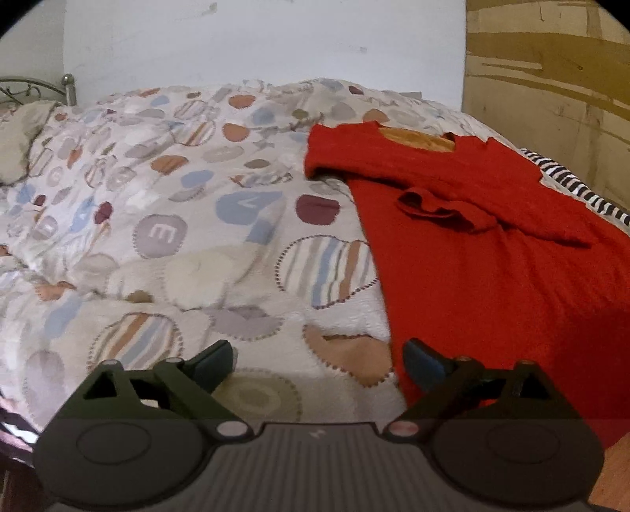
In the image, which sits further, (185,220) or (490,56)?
(490,56)

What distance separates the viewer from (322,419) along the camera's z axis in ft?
0.425

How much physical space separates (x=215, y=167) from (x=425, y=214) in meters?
0.300

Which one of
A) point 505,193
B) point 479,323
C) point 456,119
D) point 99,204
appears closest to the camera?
point 479,323

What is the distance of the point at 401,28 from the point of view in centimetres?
108.5

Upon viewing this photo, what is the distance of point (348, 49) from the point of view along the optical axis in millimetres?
1163

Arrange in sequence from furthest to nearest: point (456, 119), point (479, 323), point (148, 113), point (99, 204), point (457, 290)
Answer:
point (456, 119) > point (148, 113) > point (99, 204) > point (457, 290) > point (479, 323)

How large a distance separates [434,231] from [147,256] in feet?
0.872

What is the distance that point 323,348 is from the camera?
0.163m

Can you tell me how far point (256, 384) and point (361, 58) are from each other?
159.1cm

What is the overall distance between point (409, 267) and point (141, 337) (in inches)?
7.88

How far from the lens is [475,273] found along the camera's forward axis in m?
0.202

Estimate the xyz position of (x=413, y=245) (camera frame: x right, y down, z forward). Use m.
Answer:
(0.077, -0.023, 0.227)

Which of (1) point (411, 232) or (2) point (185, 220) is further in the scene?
(2) point (185, 220)

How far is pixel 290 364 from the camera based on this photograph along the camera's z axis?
6.10 inches

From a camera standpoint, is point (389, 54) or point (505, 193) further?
point (389, 54)

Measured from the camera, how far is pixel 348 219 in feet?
0.911

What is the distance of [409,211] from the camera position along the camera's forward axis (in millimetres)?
261

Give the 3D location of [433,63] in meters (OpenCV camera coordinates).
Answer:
(0.632, -1.156, 1.206)

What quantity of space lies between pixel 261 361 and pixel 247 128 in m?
0.483

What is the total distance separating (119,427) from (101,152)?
1.843 ft

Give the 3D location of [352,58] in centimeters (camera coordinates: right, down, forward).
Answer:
(17.3, -110.2, 119.5)

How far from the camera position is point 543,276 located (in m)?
0.197
